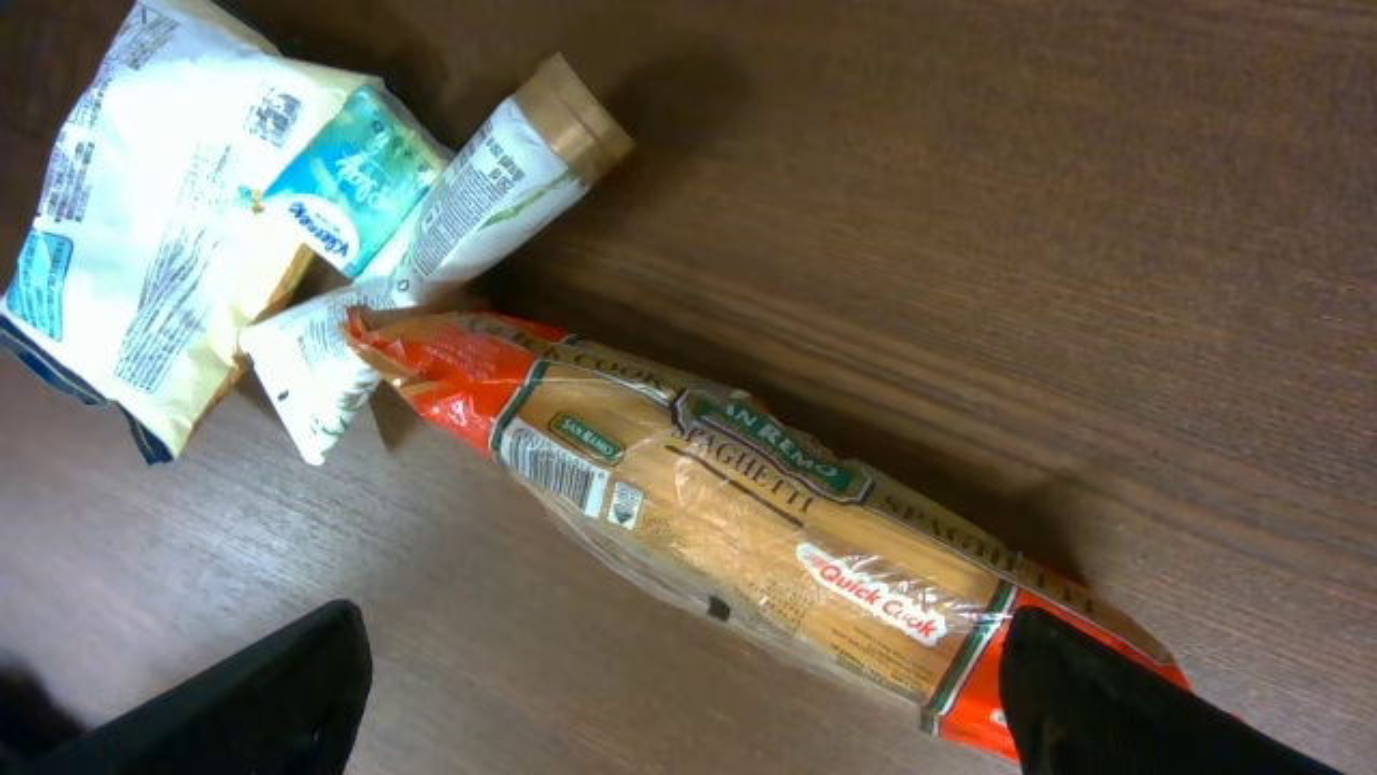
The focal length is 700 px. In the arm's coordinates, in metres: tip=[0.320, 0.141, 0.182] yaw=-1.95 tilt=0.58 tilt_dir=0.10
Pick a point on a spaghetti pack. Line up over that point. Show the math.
Spaghetti pack: at (741, 528)
Where the gripper would land: (804, 526)
Offset right in the image: about -0.021 m
Offset up in the image: about -0.002 m
Image right, in the arm's axes = (cos(yaw), sin(yaw)) = (cos(-1.95), sin(-1.95)) = (-0.370, -0.929)
Image up, in the arm's axes = (-sin(yaw), cos(yaw)) = (0.929, -0.370)
Move = offset right * image right + offset up * image up = -0.021 * (-0.370, -0.929) + (-0.002) * (0.929, -0.370) = (0.006, 0.020) m
New position = tip + move = (0.320, 0.141) + (0.006, 0.020) = (0.326, 0.161) m
Distance to move = sqrt(0.006^2 + 0.020^2) = 0.021 m
Already lined up (within 0.02 m)? 0.021 >= 0.02, so no
